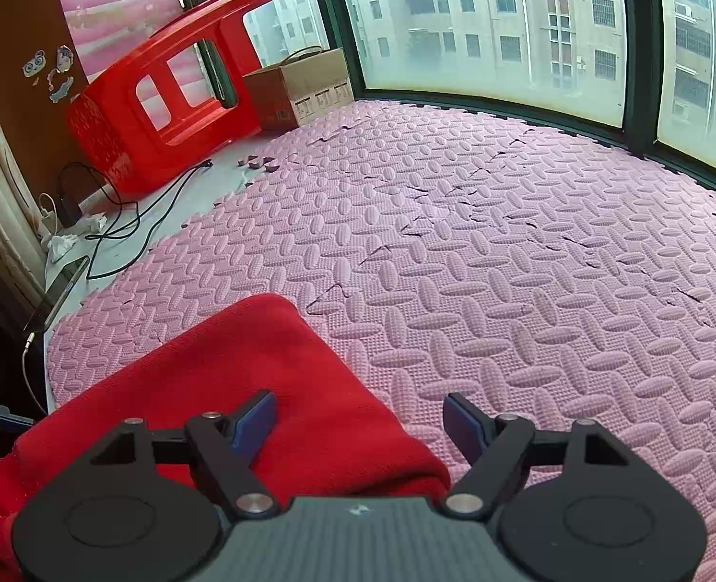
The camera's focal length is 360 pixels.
Of the spot at pixel x=403, y=398 and the spot at pixel x=141, y=295, the more distant from the viewpoint is the spot at pixel x=141, y=295.
The spot at pixel x=357, y=194 has a depth from the camera of 380 millimetres.
Looking through the camera, the spot at pixel x=533, y=222 is about 287 millimetres away.
Taking depth into account, the spot at pixel x=533, y=222 and the spot at pixel x=430, y=95 are 469 millimetres apart.
